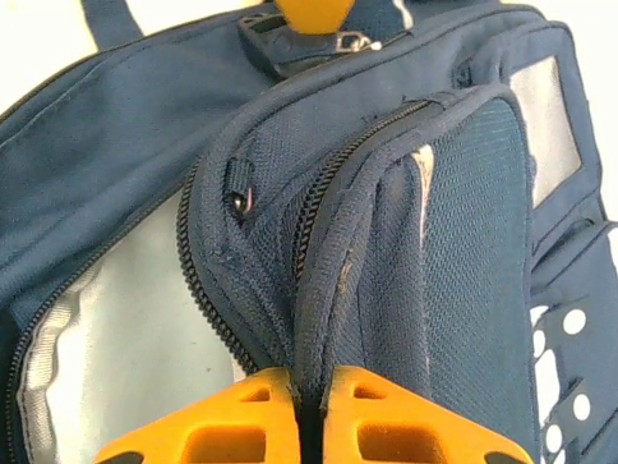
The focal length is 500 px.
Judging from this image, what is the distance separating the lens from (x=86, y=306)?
0.175m

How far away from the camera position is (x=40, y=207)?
0.162m

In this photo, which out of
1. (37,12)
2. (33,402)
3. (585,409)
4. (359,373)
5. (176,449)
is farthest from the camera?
(585,409)

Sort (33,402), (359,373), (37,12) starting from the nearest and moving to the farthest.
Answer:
1. (359,373)
2. (33,402)
3. (37,12)

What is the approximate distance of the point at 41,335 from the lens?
164 millimetres

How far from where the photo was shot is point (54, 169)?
0.538ft

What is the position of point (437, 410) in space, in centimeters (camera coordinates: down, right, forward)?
(2.6, 1.9, 7.5)

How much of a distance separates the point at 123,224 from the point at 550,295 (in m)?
0.237

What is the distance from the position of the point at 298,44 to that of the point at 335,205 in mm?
115

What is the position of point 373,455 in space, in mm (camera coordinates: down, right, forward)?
(33, 9, 75)

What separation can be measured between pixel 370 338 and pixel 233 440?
6.0 cm

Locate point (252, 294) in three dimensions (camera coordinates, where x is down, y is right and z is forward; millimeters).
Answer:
(12, -11, 99)

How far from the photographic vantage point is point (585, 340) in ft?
1.008

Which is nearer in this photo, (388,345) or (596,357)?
(388,345)

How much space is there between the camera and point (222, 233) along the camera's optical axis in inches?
4.06

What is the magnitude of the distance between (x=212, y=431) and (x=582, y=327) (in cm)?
29.6

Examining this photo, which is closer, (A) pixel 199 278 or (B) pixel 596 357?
(A) pixel 199 278

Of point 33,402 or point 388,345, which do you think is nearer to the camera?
point 388,345

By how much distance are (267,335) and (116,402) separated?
0.107 metres

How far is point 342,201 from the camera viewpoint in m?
0.103

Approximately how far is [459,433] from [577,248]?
28.2 cm

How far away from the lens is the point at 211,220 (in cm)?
10.4

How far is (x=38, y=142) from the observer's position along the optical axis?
0.529 feet
